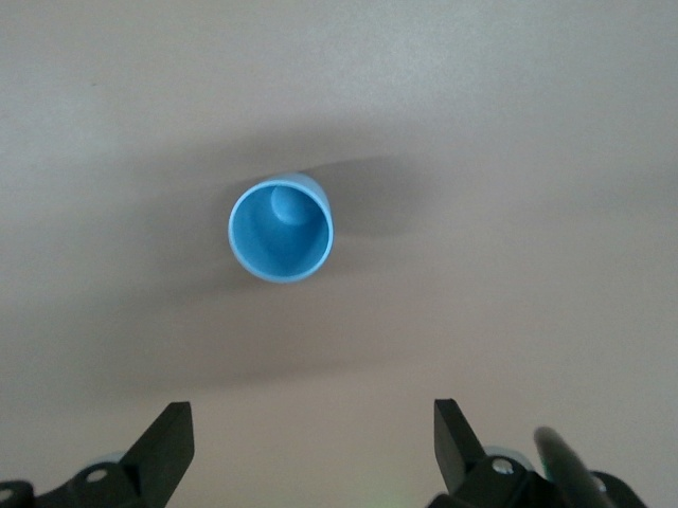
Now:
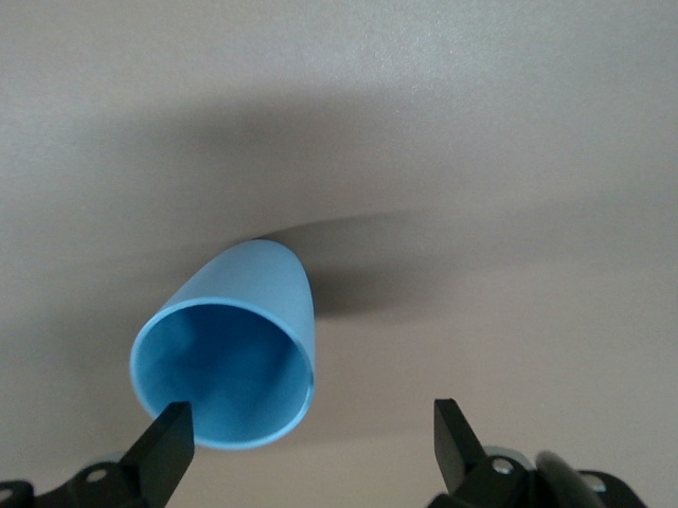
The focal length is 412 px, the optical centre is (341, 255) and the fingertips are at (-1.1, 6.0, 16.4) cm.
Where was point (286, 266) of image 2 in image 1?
[317, 185]
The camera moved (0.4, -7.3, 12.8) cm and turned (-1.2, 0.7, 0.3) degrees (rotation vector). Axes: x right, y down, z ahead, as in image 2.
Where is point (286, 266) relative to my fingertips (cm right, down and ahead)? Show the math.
In image 1: (317, 185)
Lens distortion: small
Without the rotation = (317, 185) rotated by (1.2, -0.7, -0.3) degrees = (311, 176)
Parallax in y = 176 - 266 = -90 px
Pixels from centre = 176 - 255 = -79 px
Depth = (focal length · move down - pixels from centre · move ahead) / parallax = (412 · (-7.3) - (-79) · 12.8) / (-90) = (-3007.6 - (-1011.2)) / (-90) = -1996.4 / (-90) = 22.2 cm
Right of the camera = (x - centre x) · depth / focal length = (286 - 341) · 22.2 / 412 = -3.0 cm
Down from the camera = (y - centre y) · depth / focal length = (266 - 255) · 22.2 / 412 = 0.6 cm
Offset = (right, down, depth) - fingertips = (-3.0, 0.6, 22.2) - (-1.1, 6.0, 16.4) = (-1.9, -5.4, 5.8) cm
Between the fingers? no
